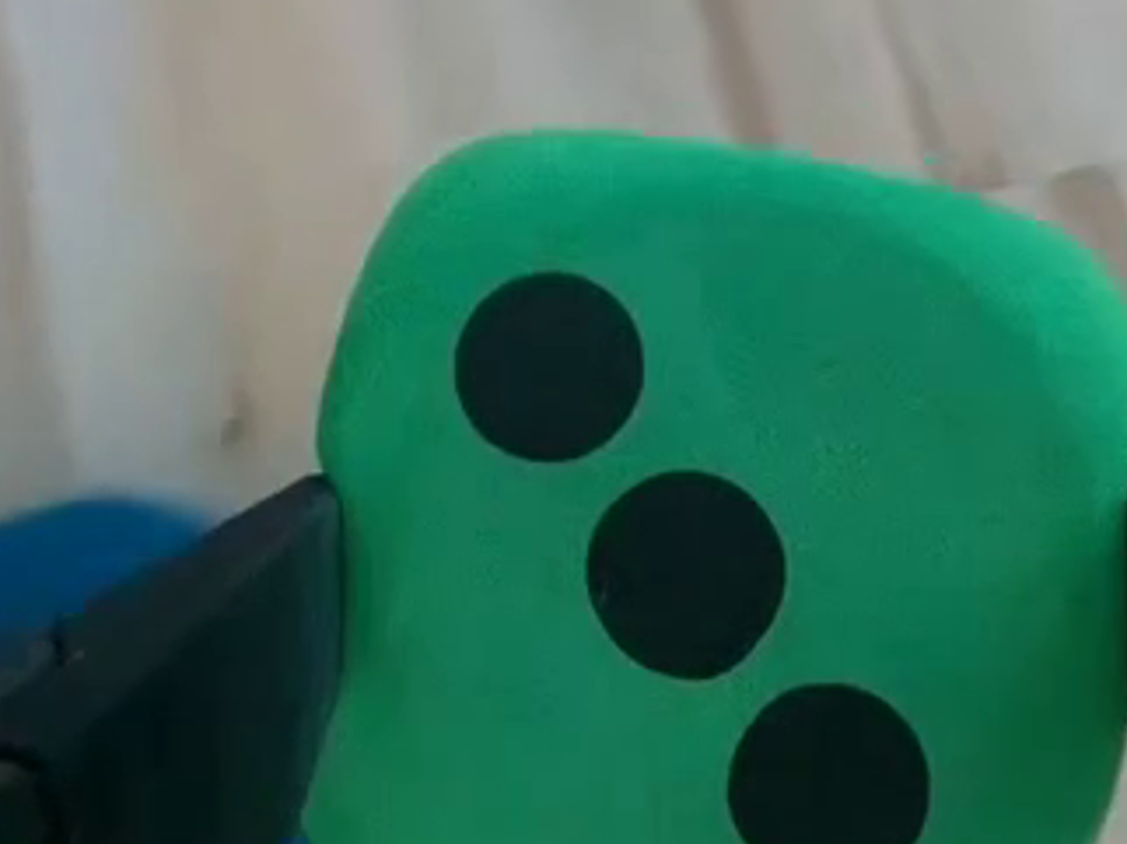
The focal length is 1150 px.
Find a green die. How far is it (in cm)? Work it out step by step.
Pixel: (740, 411)
Opposite edges: (351, 549), (1121, 570)
Size in pixels = sqrt((1121 - 351)^2 + (570 - 549)^2) = 770 px
Actual size ≈ 6.6 cm
Depth = focal length * actual size / size in pixels = 1150 * 6.6 / 770 = 9.9 cm
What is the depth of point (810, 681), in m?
0.097
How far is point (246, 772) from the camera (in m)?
0.082
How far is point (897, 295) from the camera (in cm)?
9.8
